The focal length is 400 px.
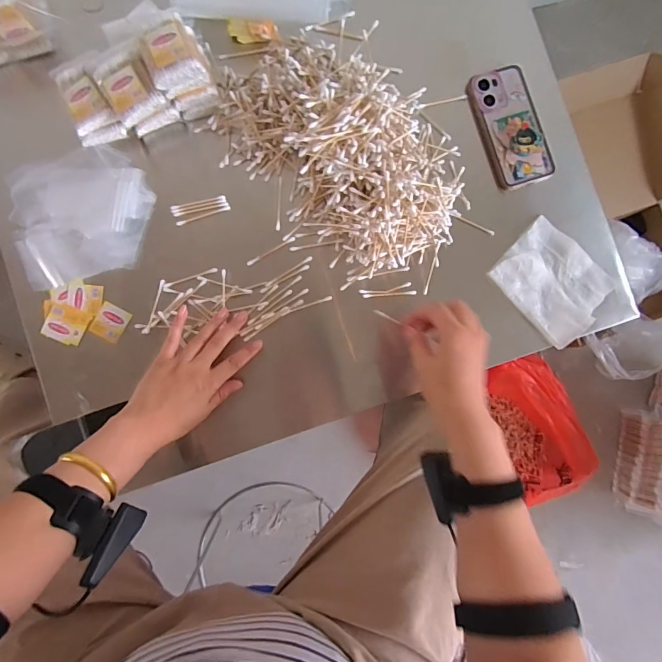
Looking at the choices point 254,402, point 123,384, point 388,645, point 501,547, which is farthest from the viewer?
point 254,402

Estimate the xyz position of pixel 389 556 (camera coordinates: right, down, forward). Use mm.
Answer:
(64, 244, 437)

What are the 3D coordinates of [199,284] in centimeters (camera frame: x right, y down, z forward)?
(-17.0, -6.1, 52.1)

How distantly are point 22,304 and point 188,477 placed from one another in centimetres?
53.3

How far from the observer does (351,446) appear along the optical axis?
99.0 cm

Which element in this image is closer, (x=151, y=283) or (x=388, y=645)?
(x=388, y=645)

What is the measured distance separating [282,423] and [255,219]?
50.6cm

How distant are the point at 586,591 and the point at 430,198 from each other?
3.401 ft

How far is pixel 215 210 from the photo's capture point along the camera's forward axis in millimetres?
526

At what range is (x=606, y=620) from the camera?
988 millimetres

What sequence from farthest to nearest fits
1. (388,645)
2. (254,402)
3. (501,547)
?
(254,402) > (388,645) > (501,547)

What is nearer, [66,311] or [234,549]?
[66,311]

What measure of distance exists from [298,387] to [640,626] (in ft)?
3.334

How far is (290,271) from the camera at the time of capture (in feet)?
1.738

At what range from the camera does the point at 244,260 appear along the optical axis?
52.6cm

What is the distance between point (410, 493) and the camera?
0.456 m

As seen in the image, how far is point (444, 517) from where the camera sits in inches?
16.16

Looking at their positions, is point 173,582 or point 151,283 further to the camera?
point 173,582

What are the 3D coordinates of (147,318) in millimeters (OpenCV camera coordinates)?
(-235, -17, 517)

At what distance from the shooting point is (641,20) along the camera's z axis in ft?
3.829

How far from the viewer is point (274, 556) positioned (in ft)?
3.041

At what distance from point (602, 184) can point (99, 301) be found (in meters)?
1.087

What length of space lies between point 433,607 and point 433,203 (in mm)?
455
